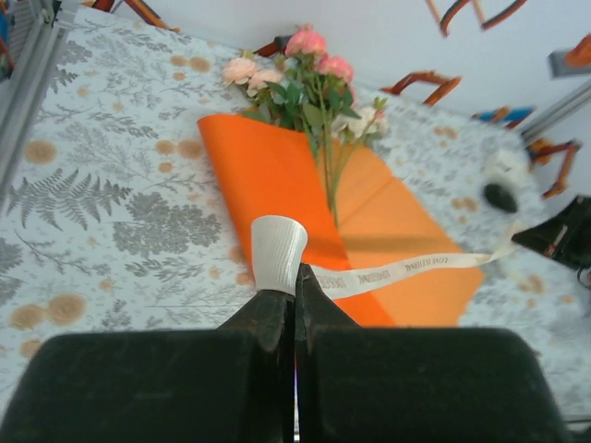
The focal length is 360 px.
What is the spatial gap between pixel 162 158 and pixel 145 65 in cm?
20.2

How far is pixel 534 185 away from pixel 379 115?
49.8cm

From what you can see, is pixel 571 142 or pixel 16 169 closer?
pixel 16 169

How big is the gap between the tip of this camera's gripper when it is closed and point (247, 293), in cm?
41.5

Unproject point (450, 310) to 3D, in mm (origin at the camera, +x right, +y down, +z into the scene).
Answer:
(294, 164, 669)

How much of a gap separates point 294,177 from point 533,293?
581 mm

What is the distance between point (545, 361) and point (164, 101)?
872 millimetres

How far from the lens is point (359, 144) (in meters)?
0.750

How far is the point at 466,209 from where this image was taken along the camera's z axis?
0.802 metres

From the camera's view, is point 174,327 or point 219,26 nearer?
point 174,327

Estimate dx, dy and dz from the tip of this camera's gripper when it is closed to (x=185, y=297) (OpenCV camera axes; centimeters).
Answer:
(-15.3, 8.9, 36.5)

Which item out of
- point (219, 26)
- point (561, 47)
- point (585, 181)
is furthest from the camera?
point (585, 181)

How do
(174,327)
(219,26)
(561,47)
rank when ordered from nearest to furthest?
(174,327)
(219,26)
(561,47)

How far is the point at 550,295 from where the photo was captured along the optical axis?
78.3 centimetres

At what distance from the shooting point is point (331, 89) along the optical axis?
2.181 feet

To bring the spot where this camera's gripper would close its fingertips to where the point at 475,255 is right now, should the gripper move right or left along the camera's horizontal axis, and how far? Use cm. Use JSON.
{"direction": "right", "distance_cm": 29.7}

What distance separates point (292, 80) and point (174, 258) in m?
0.387

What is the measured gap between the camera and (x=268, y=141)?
607 mm

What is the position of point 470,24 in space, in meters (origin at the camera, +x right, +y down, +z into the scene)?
(0.374, -0.415, 0.750)

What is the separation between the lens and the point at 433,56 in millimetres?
820

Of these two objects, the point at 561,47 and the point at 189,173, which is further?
the point at 561,47

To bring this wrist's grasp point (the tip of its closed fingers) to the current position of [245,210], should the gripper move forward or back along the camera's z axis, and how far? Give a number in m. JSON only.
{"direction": "forward", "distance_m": 0.401}

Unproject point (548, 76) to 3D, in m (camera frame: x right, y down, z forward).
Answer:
(0.630, -0.358, 0.877)

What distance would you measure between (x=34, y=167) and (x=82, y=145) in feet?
0.239

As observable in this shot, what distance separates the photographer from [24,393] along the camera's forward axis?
0.101 ft

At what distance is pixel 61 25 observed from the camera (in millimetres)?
641

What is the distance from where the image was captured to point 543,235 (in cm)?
53.6
